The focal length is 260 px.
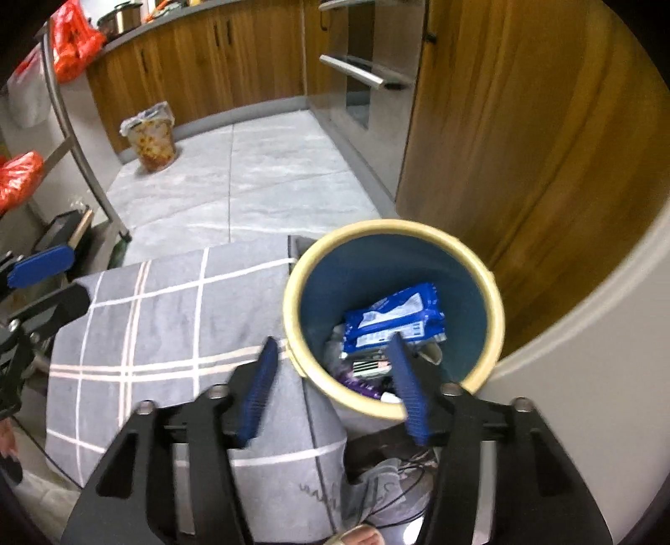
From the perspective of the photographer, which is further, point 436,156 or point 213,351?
point 436,156

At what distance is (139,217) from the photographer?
30.73 inches

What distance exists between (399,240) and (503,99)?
25.2 cm

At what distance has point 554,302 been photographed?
0.748ft

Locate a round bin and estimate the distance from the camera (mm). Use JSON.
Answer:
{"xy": [292, 323], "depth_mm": 266}

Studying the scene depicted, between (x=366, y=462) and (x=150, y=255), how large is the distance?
2.684 feet

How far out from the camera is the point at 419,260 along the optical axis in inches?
14.71

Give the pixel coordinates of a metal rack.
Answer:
[74, 143]

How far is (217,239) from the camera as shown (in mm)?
697

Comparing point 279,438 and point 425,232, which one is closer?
point 279,438

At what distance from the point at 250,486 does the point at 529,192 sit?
45.3cm

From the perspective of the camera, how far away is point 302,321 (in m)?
0.292

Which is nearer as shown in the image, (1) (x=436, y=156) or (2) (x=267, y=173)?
(1) (x=436, y=156)

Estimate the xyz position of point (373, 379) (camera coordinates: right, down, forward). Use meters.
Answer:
(0.062, 0.169, 0.400)

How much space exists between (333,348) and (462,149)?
39.3cm

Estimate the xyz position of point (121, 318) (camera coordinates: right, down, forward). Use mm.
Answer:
(-337, 66, 297)

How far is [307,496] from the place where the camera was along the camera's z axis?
18.7cm

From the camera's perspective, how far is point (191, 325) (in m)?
0.298

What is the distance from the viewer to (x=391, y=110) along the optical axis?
0.476 metres
